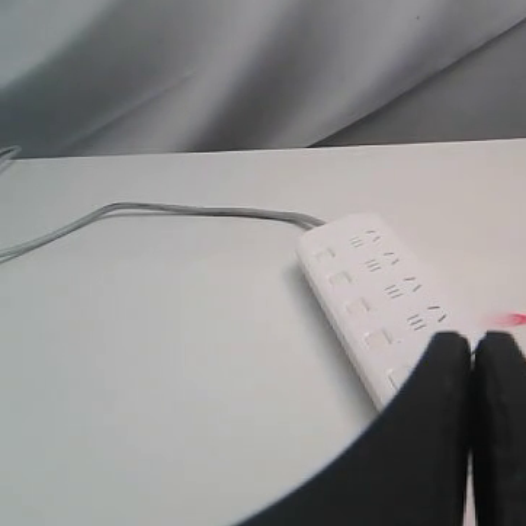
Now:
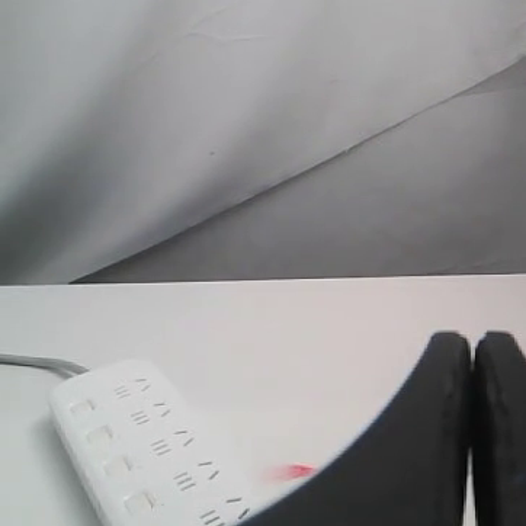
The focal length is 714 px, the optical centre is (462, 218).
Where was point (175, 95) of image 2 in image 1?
out of view
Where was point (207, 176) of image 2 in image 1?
[413, 41]
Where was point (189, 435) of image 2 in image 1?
[417, 281]
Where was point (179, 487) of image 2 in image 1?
[412, 327]
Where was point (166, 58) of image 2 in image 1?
out of view
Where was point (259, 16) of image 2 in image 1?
out of view
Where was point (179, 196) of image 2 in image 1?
[389, 63]
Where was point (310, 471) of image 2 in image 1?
out of view
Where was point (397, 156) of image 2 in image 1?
out of view
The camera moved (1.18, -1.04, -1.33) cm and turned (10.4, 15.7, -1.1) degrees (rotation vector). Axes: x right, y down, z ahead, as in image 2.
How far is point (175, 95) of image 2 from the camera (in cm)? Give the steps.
Same point in image 1: out of view, so can't triangulate
Depth ≈ 83.8 cm
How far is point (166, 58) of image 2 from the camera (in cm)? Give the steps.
Same point in image 1: out of view, so can't triangulate
Depth ≈ 82.0 cm
